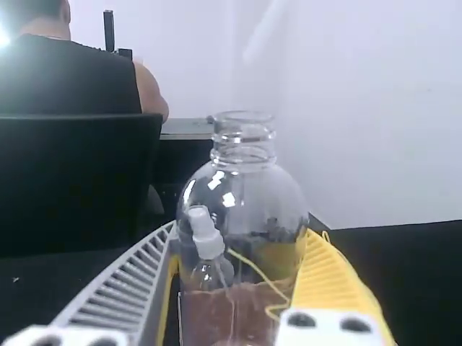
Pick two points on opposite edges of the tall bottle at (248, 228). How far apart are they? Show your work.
Actual span ≈ 4.3 cm
Edges: (177, 228), (305, 228)
Apparent span = 305 - 177 = 128 px
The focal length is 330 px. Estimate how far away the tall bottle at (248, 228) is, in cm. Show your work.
Depth = focal length · actual span / apparent span = 330 · 4.3 / 128 = 11.1 cm
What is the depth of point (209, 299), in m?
0.109
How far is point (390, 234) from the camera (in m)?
0.548
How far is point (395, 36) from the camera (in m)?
0.937
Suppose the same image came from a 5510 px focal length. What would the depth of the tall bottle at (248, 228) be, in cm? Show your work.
Depth = focal length · actual span / apparent span = 5510 · 4.3 / 128 = 185.1 cm
